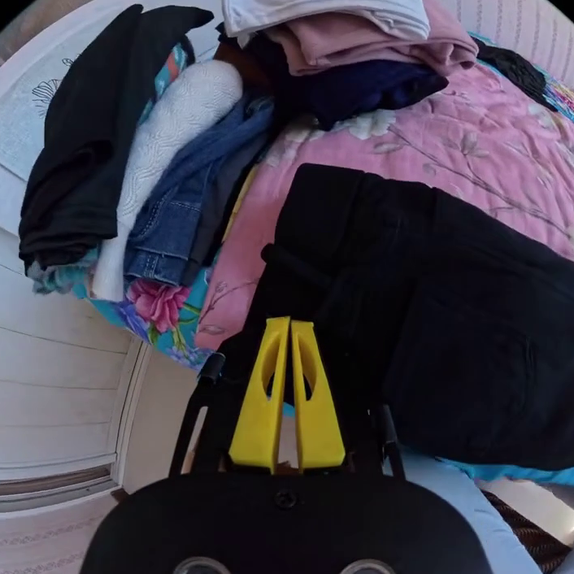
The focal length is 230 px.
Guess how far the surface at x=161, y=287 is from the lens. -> Roughly 30.3 cm.
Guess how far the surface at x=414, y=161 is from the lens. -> Roughly 23.4 cm.
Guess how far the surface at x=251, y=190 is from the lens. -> Roughly 28.0 cm.
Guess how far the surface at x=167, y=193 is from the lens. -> Roughly 23.7 cm.
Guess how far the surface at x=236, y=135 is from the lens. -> Roughly 25.3 cm.
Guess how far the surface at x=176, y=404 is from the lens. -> Roughly 93.2 cm.
